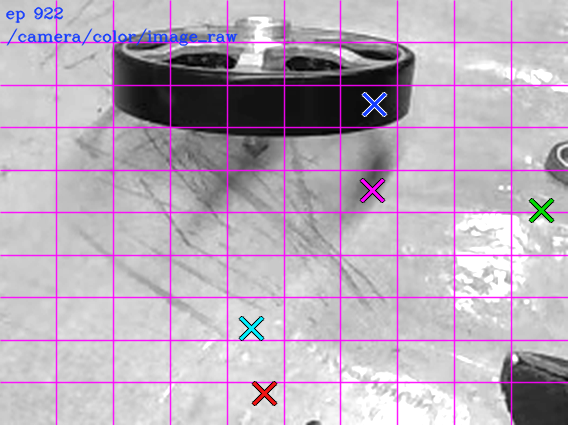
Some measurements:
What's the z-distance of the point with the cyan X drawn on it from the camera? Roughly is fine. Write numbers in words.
One hundred ninety-six millimetres.
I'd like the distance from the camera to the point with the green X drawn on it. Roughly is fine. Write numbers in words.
Two hundred forty-five millimetres.
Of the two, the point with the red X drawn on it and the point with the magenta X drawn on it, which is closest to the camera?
The point with the red X drawn on it.
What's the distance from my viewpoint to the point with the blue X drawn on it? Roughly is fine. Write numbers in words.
Two hundred twenty-one millimetres.
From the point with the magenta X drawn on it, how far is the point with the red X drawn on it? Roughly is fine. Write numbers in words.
Eighty-three millimetres.
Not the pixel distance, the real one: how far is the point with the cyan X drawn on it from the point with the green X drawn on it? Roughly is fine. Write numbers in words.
Ninety-five millimetres.
